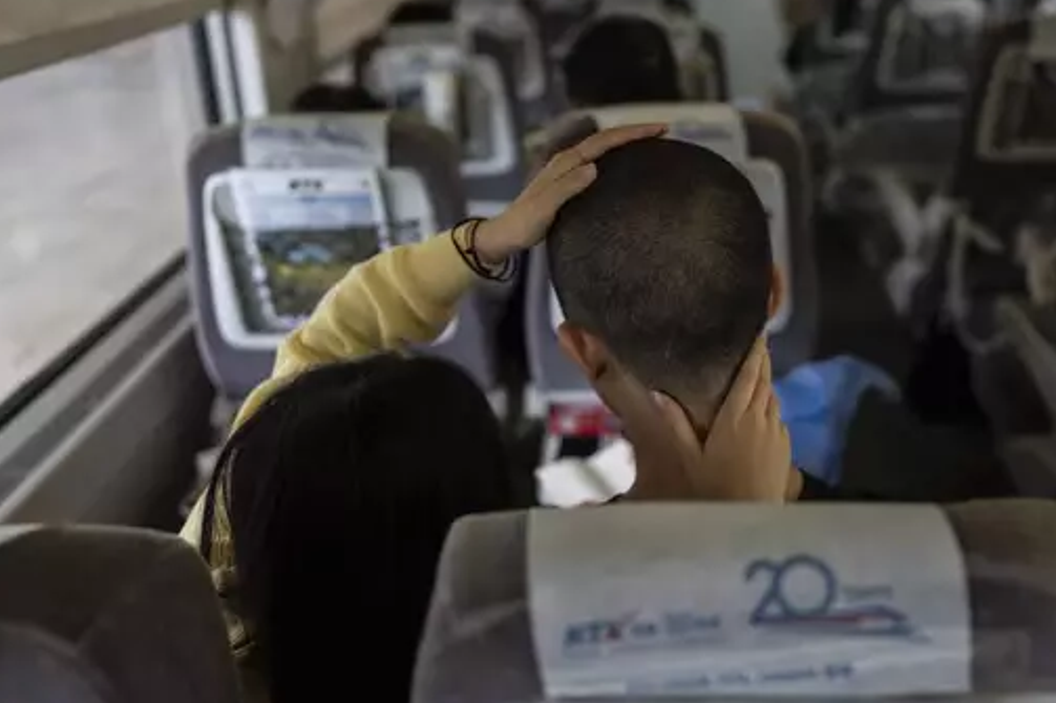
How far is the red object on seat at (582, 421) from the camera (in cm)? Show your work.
Opposite edges: (546, 421), (617, 420)
True size: about 11.9 cm
Apparent size = sqrt((617 - 546)^2 + (421 - 420)^2) = 71 px
Focal length: about 1350 px
Depth = focal length * true size / apparent size = 1350 * 11.9 / 71 = 226.3 cm
